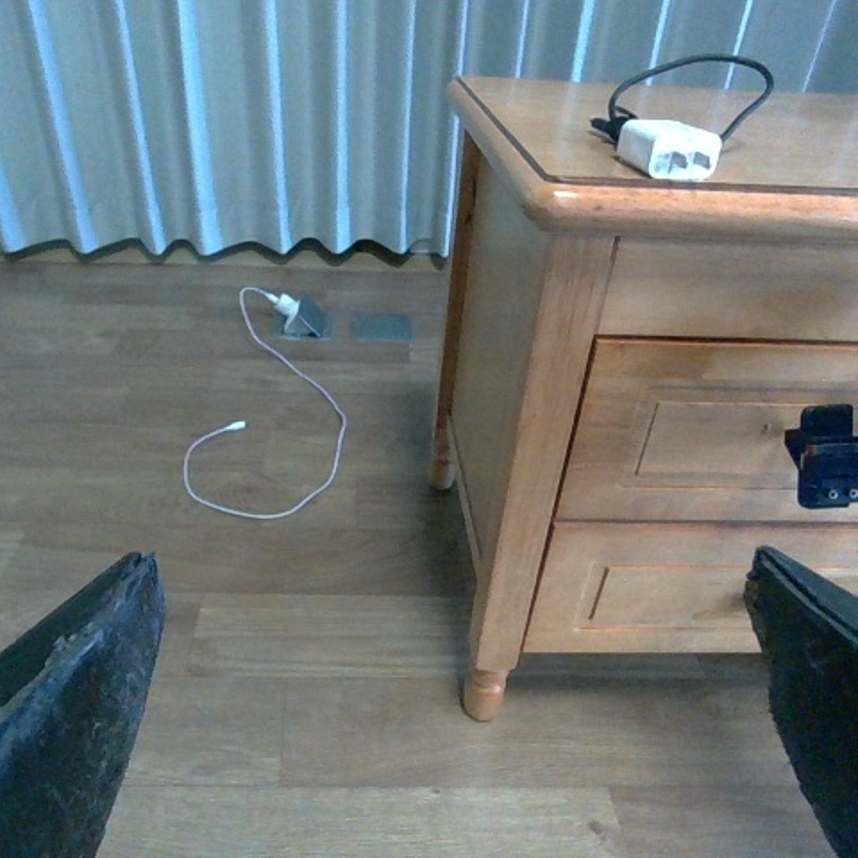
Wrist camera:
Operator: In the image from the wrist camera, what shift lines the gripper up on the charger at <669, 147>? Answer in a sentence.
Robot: You'd go 14.9 centimeters to the right and 1.6 centimeters up.
